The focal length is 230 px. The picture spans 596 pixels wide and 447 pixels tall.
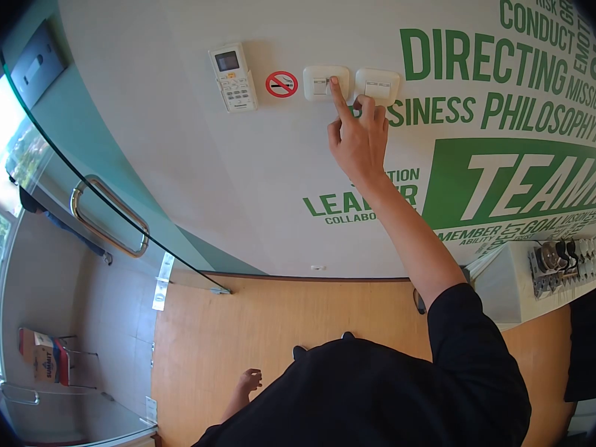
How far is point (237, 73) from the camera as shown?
0.319 m

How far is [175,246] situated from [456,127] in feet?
3.574

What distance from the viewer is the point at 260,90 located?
375 millimetres

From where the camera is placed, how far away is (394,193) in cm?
36.5

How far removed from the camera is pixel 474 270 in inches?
44.41

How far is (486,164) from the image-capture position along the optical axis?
1.536 feet

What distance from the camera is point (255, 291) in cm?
159.4

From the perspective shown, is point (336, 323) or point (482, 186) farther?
point (336, 323)

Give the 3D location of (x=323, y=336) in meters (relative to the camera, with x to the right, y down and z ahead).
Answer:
(0.172, 0.767, 1.412)

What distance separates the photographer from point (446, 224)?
2.559 ft

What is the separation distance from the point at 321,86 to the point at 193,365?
1.862 m

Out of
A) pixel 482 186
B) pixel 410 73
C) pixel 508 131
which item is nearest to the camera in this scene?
pixel 410 73

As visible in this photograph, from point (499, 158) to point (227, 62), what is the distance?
0.698m

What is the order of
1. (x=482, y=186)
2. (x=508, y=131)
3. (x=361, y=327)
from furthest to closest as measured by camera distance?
(x=361, y=327) → (x=482, y=186) → (x=508, y=131)

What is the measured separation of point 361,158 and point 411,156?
23.3cm

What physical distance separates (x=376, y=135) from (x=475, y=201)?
0.562 metres

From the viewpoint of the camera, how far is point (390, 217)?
1.223ft

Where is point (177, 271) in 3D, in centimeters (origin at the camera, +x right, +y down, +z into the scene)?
(-101.8, 40.0, 170.7)

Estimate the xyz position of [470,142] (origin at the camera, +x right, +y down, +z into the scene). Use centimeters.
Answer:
(42.2, -20.4, 42.1)

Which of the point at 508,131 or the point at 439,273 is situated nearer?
the point at 439,273

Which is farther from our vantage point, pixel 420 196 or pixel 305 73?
pixel 420 196

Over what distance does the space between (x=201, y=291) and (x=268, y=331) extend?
60.5 cm

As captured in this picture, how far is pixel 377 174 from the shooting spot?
367mm
